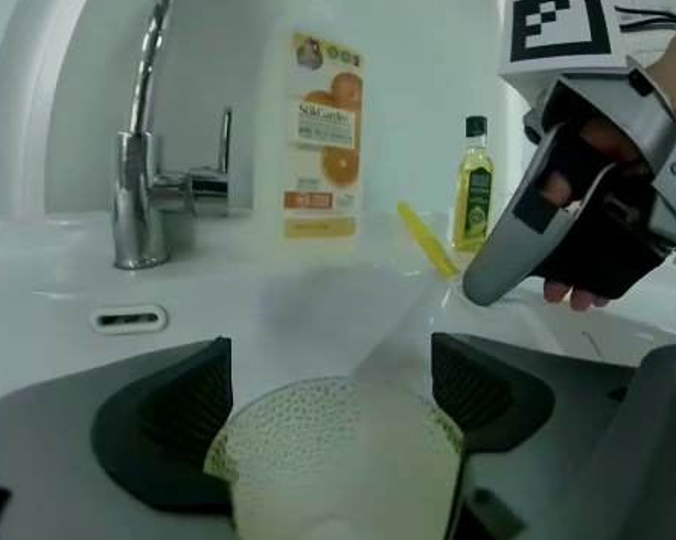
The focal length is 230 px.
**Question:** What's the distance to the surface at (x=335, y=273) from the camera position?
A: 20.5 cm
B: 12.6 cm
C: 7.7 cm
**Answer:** A

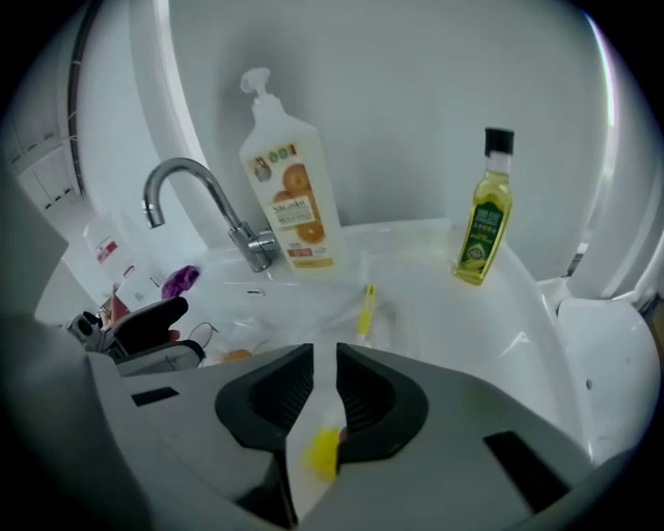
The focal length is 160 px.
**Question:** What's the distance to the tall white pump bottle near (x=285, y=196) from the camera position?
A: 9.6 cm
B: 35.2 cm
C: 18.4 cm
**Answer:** C

